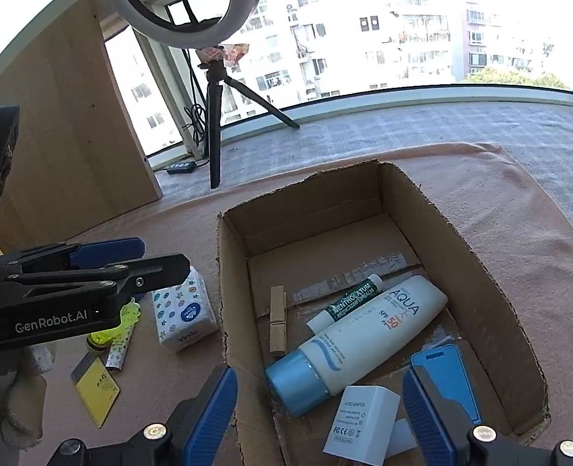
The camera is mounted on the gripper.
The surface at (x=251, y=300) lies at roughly twenty-eight centimetres from the camera.
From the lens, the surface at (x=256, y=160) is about fifty-one centimetres away.
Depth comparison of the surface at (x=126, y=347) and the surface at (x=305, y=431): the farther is the surface at (x=126, y=347).
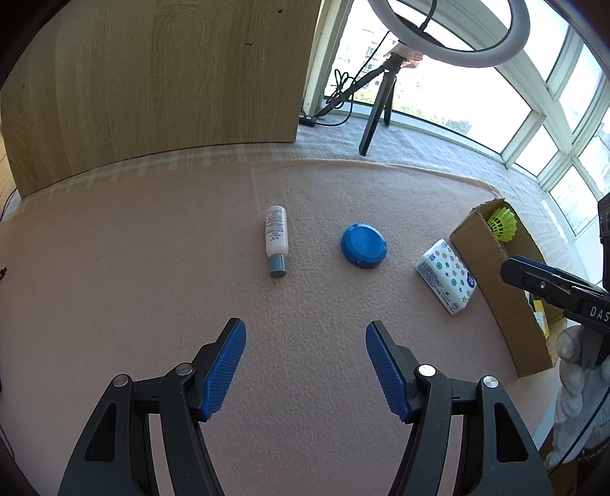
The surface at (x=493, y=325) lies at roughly twenty-four centimetres from the camera.
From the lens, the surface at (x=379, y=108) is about thirty-two centimetres away.
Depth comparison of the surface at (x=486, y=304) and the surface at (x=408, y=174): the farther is the surface at (x=408, y=174).
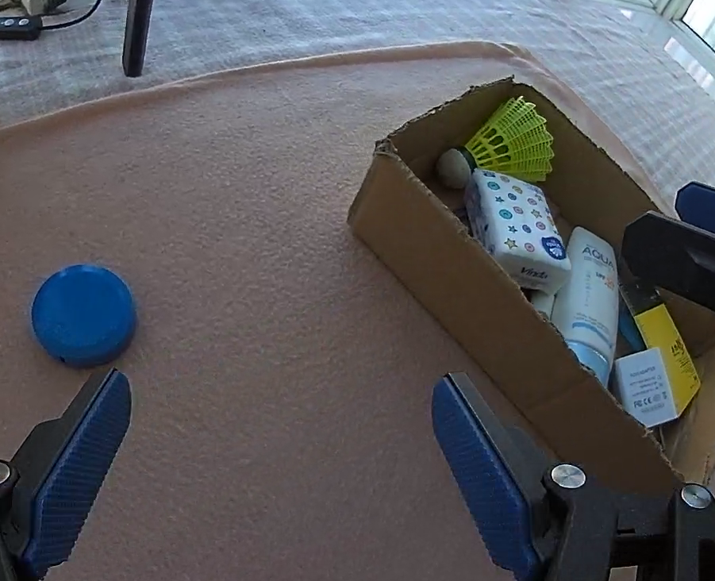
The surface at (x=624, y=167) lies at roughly forty-four centimetres from the camera.
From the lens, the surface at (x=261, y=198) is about twenty-eight centimetres away.
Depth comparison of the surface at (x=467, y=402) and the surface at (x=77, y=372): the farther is the surface at (x=77, y=372).
